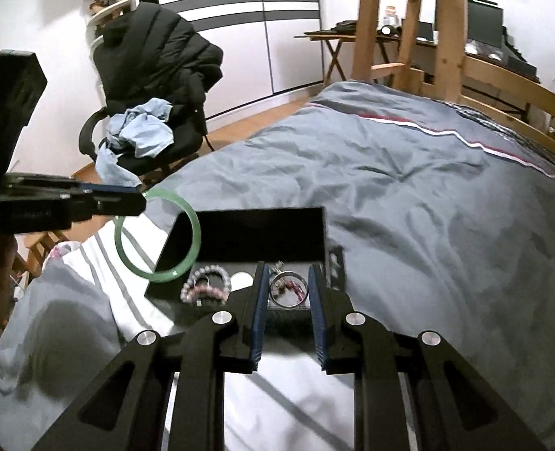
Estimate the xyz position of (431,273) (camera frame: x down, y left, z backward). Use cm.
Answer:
(5.4, -16.4, -22.7)

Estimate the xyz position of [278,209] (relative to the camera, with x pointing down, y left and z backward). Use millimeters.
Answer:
(-17, -1, -269)

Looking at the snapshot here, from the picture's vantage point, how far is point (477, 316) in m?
0.19

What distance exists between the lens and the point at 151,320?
0.25m

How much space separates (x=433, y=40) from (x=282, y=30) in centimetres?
135.0

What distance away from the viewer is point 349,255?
28.2cm

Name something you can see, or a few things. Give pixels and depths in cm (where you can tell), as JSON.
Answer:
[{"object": "office chair", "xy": [149, 85], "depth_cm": 98.6}, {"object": "pink bead bracelet", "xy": [206, 292]}, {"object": "metal ring", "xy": [287, 289]}, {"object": "bangle", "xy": [157, 233]}, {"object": "box", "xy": [249, 229], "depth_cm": 29.0}]

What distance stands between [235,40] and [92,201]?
6.990 ft

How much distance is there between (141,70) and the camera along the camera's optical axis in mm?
917

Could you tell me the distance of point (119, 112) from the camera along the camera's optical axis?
0.95m

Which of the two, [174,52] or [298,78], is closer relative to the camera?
[174,52]

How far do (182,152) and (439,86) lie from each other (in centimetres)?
100.1

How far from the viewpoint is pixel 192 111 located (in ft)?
3.49

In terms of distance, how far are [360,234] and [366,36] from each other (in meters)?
0.52

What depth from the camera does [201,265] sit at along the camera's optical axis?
31.1 centimetres

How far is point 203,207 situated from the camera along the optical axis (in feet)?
1.20

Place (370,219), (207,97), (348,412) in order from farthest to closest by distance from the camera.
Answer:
(207,97) → (370,219) → (348,412)

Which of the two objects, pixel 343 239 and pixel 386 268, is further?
pixel 343 239
